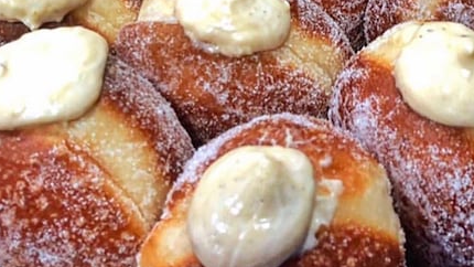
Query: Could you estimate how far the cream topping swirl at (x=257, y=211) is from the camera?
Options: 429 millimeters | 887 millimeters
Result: 429 millimeters
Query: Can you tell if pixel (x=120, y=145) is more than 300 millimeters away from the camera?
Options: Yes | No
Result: Yes
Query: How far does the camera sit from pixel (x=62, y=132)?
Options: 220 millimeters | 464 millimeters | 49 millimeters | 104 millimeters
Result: 464 millimeters
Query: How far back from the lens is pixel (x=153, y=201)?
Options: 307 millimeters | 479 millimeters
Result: 479 millimeters
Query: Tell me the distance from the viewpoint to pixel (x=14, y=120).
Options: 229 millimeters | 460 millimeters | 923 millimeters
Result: 460 millimeters
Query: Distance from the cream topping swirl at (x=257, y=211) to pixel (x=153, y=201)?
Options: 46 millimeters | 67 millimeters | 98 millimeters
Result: 67 millimeters
